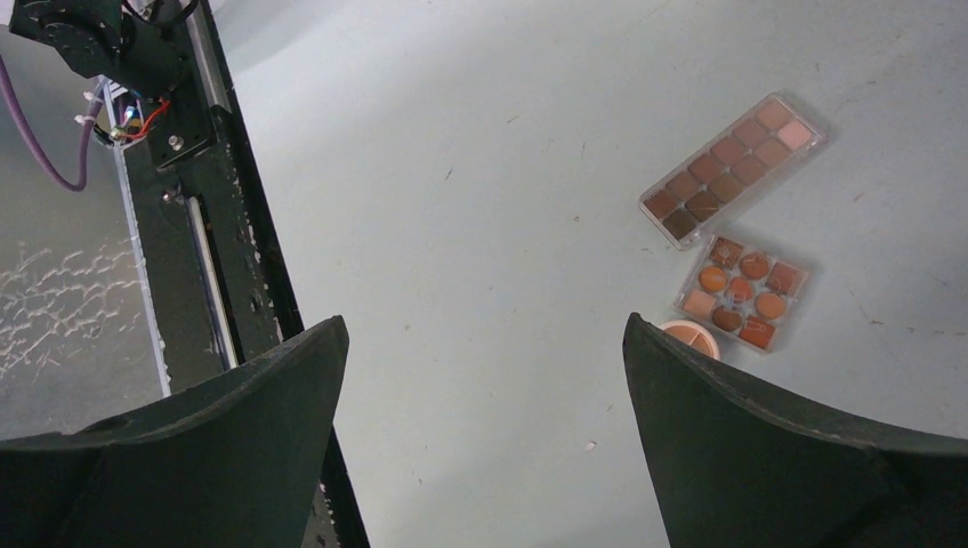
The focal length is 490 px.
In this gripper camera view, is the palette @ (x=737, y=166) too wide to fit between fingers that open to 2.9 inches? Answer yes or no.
No.
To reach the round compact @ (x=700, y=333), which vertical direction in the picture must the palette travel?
Down.
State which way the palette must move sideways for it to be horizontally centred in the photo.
Left.
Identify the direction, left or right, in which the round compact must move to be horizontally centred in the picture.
Left.
